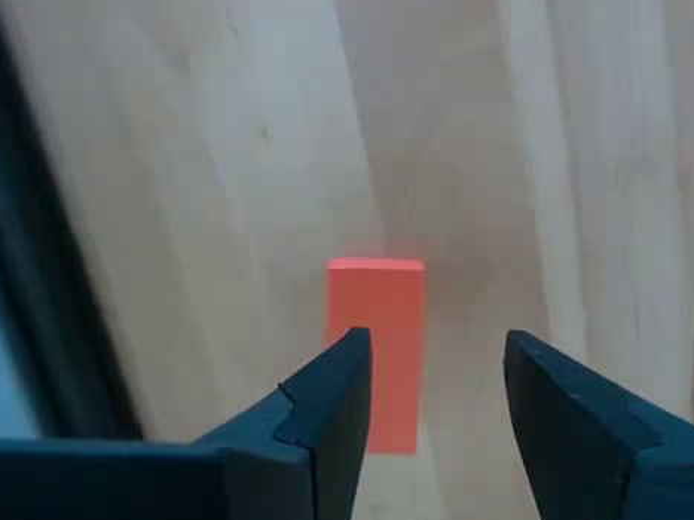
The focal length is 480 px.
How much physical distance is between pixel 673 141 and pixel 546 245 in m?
0.048

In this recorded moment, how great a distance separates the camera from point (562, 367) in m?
0.079

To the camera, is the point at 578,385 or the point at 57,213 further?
the point at 57,213

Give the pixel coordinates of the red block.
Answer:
(375,349)

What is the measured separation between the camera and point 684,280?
140mm

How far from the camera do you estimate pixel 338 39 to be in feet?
0.467

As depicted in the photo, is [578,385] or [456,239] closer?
[578,385]

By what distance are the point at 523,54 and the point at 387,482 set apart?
14.8 centimetres

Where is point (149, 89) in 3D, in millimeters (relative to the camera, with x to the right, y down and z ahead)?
(-60, -52, 154)

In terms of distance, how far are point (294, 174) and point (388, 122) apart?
0.033 meters

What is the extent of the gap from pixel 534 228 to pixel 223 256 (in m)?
0.099

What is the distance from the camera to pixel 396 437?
148mm

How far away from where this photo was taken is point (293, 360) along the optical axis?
165 millimetres

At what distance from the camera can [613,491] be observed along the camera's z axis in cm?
5.8

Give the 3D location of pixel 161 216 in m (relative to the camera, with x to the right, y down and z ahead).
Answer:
(-0.059, -0.014, 0.161)

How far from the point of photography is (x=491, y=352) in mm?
154

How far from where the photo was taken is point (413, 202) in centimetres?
14.8

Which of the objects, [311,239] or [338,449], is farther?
[311,239]
